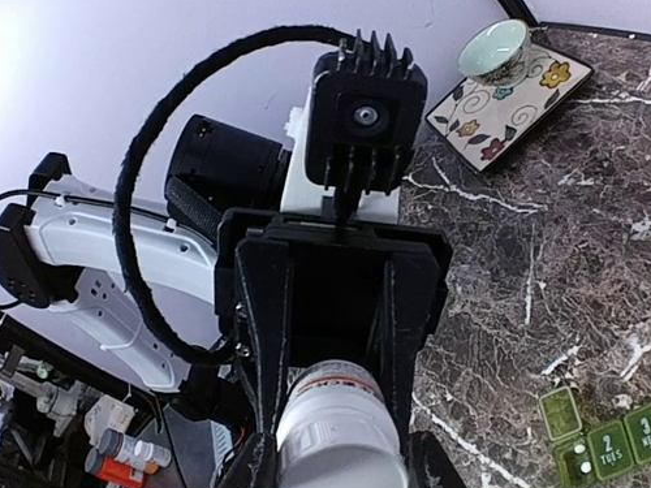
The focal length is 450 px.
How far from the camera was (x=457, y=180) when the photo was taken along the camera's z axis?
22.41 inches

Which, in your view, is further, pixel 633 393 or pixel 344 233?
pixel 633 393

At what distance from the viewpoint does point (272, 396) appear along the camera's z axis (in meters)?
0.128

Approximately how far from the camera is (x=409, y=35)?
65.3cm

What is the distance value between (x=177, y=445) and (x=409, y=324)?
2.299ft

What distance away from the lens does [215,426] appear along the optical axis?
2.138 feet

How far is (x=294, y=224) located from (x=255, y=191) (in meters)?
0.073

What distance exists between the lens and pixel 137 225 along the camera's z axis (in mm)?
311

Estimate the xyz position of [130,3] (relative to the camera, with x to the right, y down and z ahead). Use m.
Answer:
(-0.276, -0.333, 0.521)

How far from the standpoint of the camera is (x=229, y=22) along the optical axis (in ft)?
1.884

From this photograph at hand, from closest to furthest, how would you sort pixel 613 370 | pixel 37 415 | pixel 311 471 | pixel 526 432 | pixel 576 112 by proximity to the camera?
pixel 311 471
pixel 613 370
pixel 526 432
pixel 576 112
pixel 37 415

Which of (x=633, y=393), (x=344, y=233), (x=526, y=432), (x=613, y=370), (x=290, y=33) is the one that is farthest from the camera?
(x=526, y=432)

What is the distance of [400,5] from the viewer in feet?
2.058

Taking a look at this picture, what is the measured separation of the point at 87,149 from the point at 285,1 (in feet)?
1.193

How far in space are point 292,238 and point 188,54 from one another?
52.0 centimetres

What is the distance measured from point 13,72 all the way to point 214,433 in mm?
624

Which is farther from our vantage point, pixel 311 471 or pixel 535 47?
pixel 535 47

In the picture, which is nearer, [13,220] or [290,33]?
[290,33]

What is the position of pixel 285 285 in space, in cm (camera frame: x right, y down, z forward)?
(-1.4, 1.4, 15.5)

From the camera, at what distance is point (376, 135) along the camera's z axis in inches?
5.57

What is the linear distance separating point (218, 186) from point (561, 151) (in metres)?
0.398

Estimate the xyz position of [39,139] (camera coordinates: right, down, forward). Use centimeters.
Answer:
(-42.8, -15.0, 56.1)

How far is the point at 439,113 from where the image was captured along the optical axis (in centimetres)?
66.2
